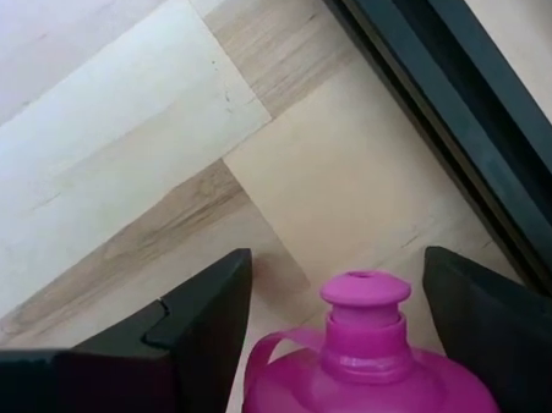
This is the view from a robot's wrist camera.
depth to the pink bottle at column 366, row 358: 6.6 cm
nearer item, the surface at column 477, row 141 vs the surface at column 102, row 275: the surface at column 477, row 141
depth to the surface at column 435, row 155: 10.8 cm
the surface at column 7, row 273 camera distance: 12.2 cm
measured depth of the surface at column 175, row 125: 11.5 cm
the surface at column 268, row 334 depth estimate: 11.6 cm
